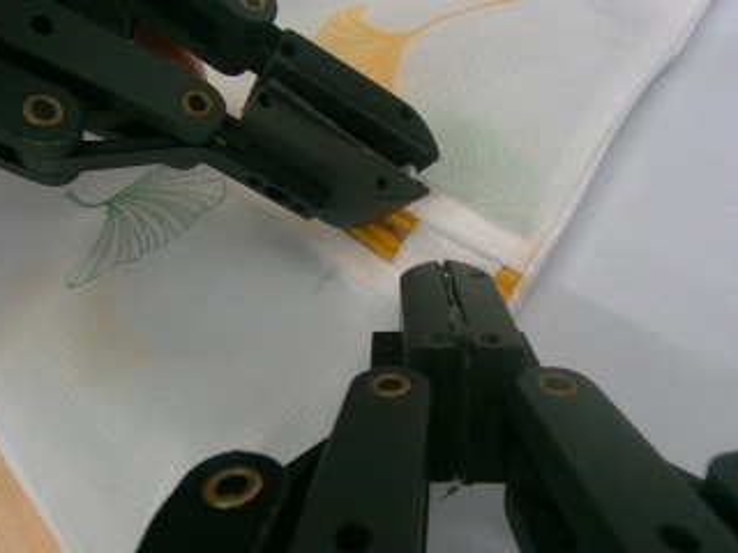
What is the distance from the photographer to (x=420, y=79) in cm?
13.3

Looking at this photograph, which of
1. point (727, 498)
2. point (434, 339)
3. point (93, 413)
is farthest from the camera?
point (93, 413)

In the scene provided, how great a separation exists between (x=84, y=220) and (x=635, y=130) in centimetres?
15.5

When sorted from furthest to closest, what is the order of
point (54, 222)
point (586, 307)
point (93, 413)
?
1. point (54, 222)
2. point (93, 413)
3. point (586, 307)

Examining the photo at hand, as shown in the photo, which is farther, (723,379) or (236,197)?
(236,197)

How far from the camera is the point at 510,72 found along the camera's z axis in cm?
12.5

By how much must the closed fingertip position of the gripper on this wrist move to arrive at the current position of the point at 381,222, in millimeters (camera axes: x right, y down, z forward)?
(-13, -19, 6)

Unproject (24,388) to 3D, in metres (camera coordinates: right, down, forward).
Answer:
(-0.095, 0.031, 0.144)

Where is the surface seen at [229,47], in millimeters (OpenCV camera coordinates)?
(-28, -47, 104)

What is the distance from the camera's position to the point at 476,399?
67mm

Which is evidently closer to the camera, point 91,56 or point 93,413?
point 91,56

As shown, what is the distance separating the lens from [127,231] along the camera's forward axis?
149mm

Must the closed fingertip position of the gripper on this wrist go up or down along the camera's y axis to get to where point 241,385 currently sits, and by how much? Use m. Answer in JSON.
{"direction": "down", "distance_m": 0.020}

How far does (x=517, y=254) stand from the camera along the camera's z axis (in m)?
0.10

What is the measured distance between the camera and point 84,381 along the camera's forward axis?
0.455ft

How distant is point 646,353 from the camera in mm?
92

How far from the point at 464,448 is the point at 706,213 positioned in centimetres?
7.3

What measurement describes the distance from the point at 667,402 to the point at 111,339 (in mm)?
135

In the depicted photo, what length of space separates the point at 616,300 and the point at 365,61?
93 mm

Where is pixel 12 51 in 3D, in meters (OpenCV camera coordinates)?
(-0.052, -0.033, 0.077)

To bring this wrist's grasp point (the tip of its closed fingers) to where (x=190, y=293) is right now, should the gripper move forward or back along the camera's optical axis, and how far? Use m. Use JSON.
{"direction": "forward", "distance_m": 0.025}

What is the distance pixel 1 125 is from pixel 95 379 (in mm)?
84

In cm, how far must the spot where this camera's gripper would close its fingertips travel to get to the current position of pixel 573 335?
2.9

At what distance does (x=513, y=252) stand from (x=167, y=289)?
0.09m

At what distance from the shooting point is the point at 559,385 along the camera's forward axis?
6.2 cm

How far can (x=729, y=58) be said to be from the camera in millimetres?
108
